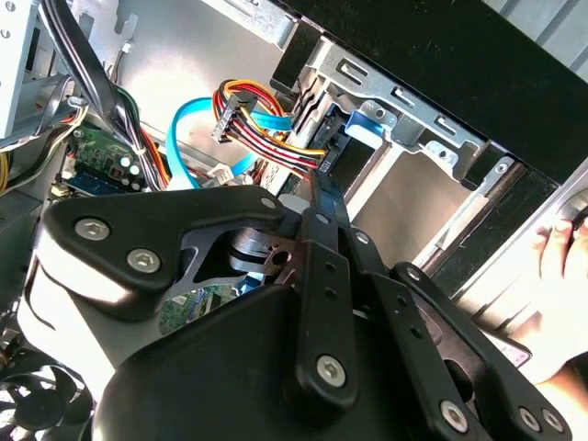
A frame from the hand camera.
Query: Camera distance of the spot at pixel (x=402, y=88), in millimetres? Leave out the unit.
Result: 141
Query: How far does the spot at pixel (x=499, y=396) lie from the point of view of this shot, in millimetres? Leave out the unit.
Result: 84
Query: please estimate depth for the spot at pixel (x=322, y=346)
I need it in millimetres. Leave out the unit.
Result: 68
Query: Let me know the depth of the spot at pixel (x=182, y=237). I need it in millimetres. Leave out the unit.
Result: 85
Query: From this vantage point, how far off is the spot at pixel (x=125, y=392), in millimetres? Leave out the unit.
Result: 53
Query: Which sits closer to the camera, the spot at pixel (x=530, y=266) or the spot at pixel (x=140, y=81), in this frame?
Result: spot at pixel (x=140, y=81)
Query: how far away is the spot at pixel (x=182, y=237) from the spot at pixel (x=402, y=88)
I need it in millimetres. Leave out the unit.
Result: 104
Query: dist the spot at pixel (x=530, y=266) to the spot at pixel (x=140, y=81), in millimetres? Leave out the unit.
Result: 421
